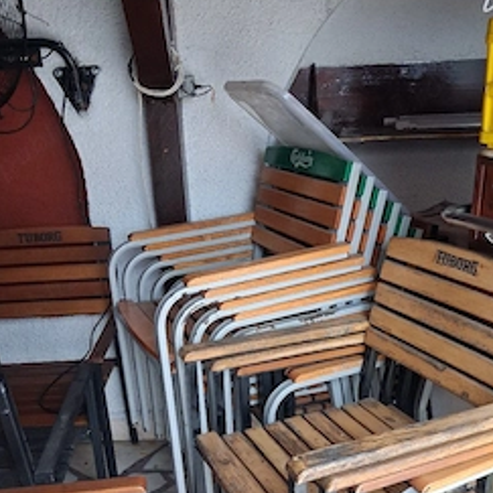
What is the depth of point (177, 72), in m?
2.04
